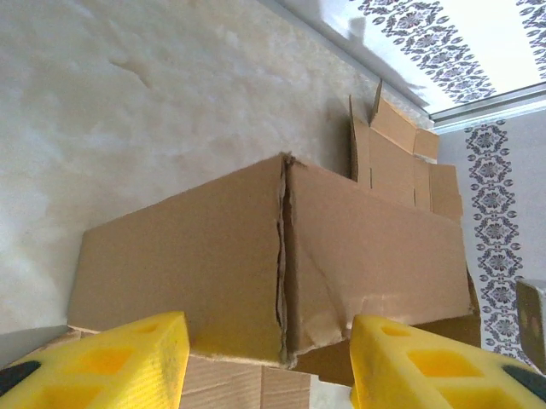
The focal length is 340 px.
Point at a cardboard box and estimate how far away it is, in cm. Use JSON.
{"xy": [270, 253], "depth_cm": 9.0}
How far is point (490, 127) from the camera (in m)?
0.655
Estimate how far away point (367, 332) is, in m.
0.081
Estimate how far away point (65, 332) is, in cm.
17.6
